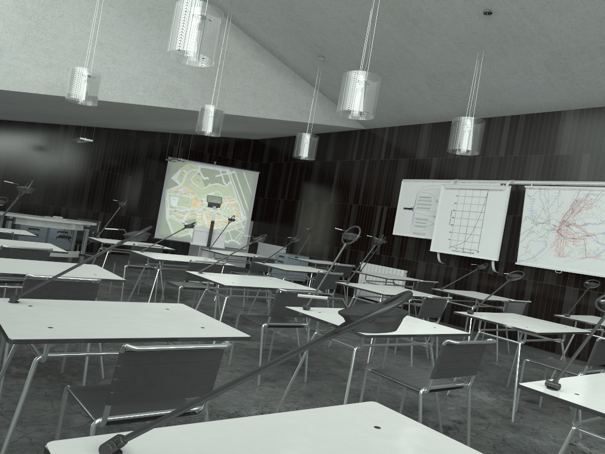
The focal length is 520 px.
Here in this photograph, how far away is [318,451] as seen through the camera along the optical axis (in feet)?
3.77

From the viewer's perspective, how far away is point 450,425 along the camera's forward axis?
3.44 metres

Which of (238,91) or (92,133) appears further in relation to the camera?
(92,133)

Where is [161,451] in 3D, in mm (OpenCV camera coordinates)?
(-280, 445, 1041)

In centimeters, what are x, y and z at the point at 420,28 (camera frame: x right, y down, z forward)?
(152, -255, 671)

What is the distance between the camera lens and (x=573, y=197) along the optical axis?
6.74 m

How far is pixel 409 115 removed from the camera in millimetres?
9054

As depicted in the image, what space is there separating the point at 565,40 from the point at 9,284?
22.9 feet

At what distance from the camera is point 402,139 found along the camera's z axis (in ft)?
31.0

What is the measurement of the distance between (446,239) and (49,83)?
19.8 feet

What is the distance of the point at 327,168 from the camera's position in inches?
433

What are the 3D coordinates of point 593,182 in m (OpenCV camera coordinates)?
(3.73, -0.57, 6.72)

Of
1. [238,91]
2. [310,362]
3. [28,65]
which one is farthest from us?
[238,91]

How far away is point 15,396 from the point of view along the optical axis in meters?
2.87

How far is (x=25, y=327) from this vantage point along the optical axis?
1813 mm

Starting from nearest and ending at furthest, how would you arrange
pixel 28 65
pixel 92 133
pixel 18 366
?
pixel 18 366 < pixel 28 65 < pixel 92 133

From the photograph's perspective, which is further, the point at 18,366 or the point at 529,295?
the point at 529,295

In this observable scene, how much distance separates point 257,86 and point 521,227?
4685mm

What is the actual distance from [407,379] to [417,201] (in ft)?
20.9

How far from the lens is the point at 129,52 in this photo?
742cm

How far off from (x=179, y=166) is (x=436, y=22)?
669 cm

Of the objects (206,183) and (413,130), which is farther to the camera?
(206,183)

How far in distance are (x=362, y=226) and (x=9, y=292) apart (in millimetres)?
6096
